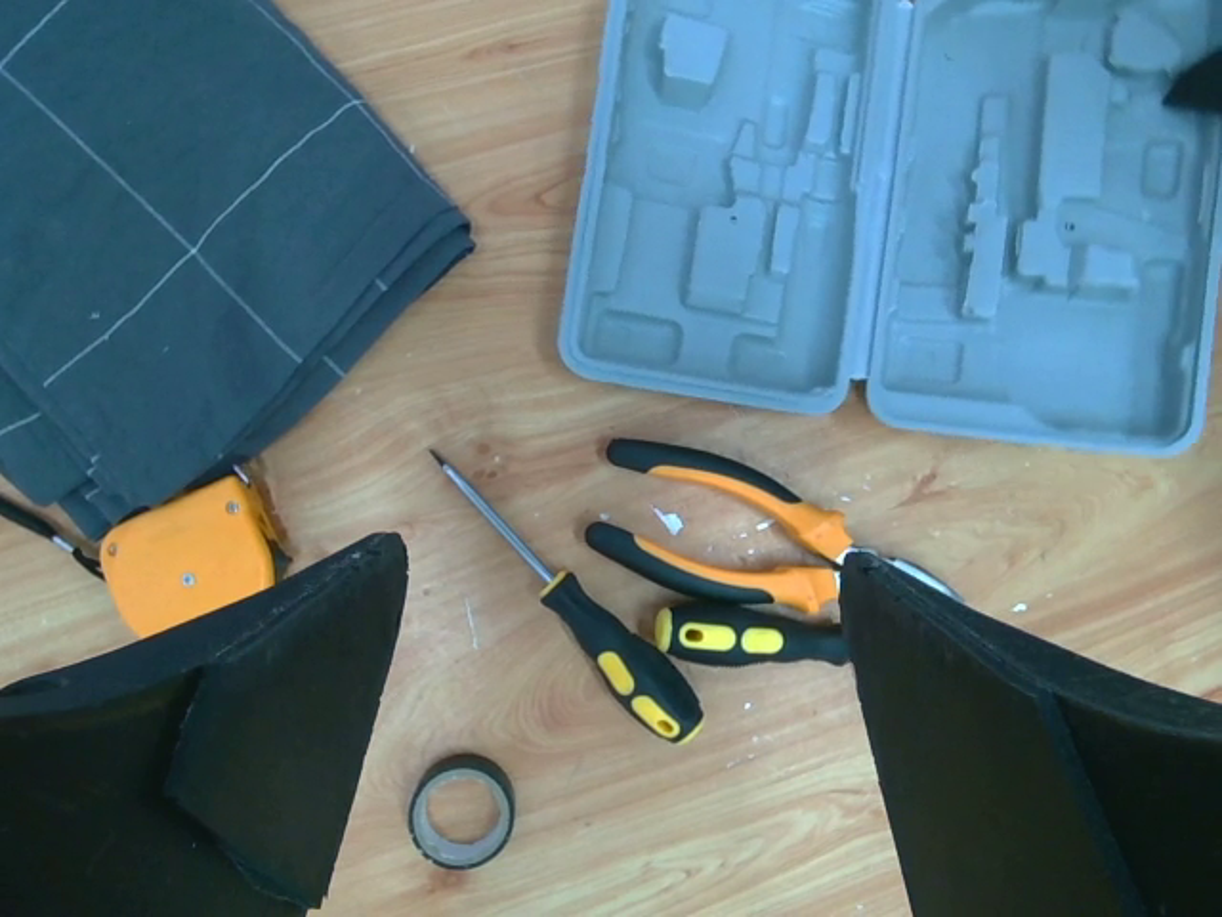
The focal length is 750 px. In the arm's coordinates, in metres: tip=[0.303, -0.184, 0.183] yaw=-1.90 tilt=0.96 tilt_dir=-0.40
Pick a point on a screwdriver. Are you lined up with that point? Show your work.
Screwdriver: at (646, 686)
Going straight down, the gripper lands at: (583, 543)
Gap right in the image ≈ 0.026 m
Gap up in the image ≈ -0.055 m
Image right, in the arm's axes = (cos(yaw), sin(yaw)) = (cos(-1.90), sin(-1.90)) = (-0.323, -0.946)
Image up, in the arm's axes = (-sin(yaw), cos(yaw)) = (0.946, -0.323)
Move = gap right · image right + gap up · image up = 0.026 · (-0.323, -0.946) + (-0.055) · (0.946, -0.323) = (-0.060, -0.007) m
Goal = tip + move = (0.303, -0.184) + (-0.060, -0.007) = (0.243, -0.191) m
Length of the move = √((-0.060)² + (-0.007)²) = 0.060 m
Lined up (within 0.02 m)? 0.060 ≥ 0.02, so no
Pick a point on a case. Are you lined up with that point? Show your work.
Case: at (944, 201)
Going straight down, the gripper lands at: (583, 543)
Gap right in the image ≈ 0.151 m
Gap up in the image ≈ 0.151 m
Image right, in the arm's axes = (cos(yaw), sin(yaw)) = (cos(-1.90), sin(-1.90)) = (-0.323, -0.946)
Image up, in the arm's axes = (-sin(yaw), cos(yaw)) = (0.946, -0.323)
Move = gap right · image right + gap up · image up = 0.151 · (-0.323, -0.946) + 0.151 · (0.946, -0.323) = (0.094, -0.192) m
Goal = tip + move = (0.303, -0.184) + (0.094, -0.192) = (0.397, -0.376) m
Length of the move = √(0.094² + (-0.192)²) = 0.214 m
Lined up (within 0.02 m)? 0.214 ≥ 0.02, so no
